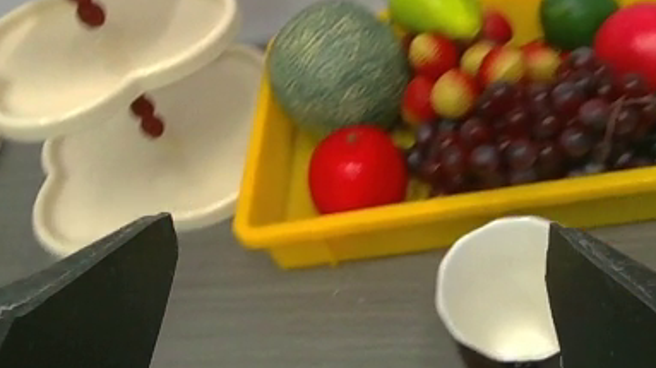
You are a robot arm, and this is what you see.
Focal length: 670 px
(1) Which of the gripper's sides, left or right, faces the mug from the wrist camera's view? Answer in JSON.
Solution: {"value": "right"}
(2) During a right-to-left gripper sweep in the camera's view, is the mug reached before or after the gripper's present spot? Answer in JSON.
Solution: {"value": "before"}
